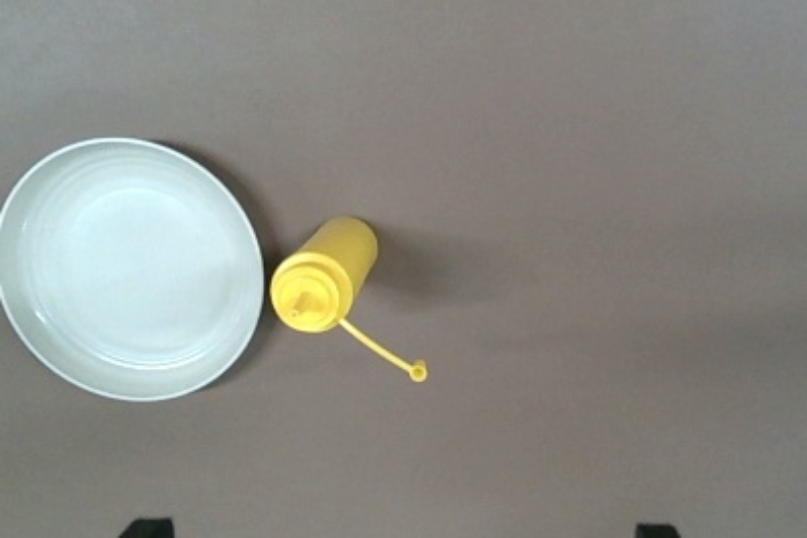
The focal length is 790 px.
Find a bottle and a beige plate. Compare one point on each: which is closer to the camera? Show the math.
Bottle: at (325, 277), depth: about 43.4 cm
Beige plate: at (128, 269), depth: about 59.0 cm
Compare the depths: 43.4 < 59.0
Answer: bottle
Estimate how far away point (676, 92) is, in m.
0.560
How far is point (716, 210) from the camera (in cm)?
57.8
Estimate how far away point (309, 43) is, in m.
0.556
